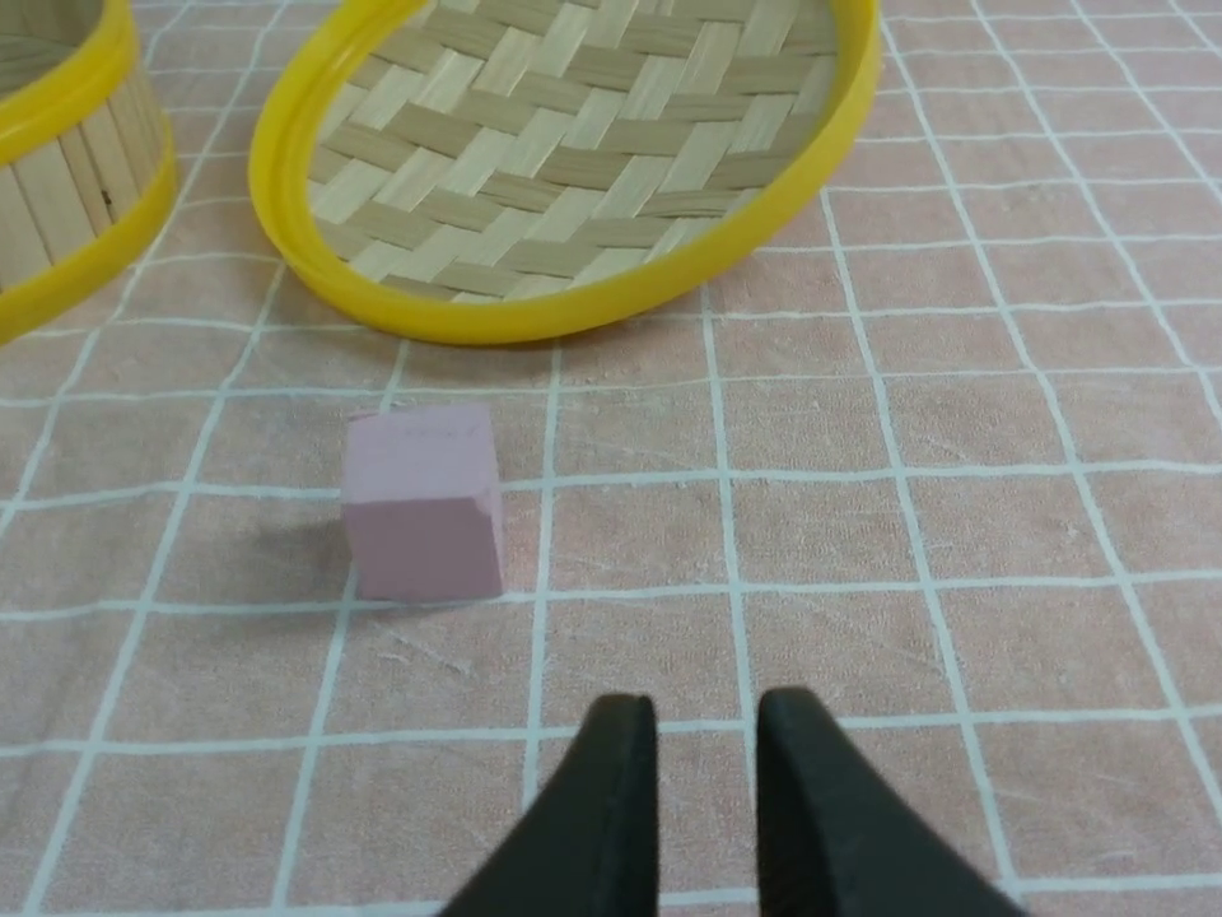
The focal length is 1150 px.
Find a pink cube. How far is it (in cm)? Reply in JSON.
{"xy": [419, 462], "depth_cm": 27.2}
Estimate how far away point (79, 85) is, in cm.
37.0
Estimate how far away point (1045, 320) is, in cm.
36.9
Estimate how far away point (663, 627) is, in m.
0.278
